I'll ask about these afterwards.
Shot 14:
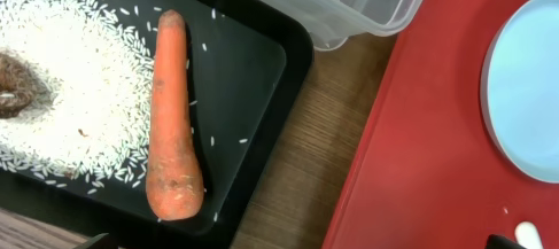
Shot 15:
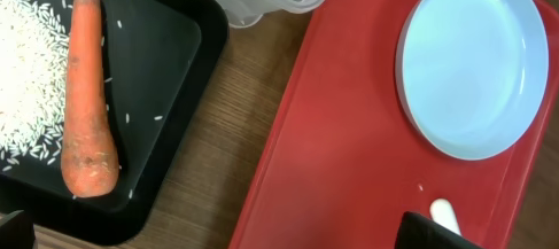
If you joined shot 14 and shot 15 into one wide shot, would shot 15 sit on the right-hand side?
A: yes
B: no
A
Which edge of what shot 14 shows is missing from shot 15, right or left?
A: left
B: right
A
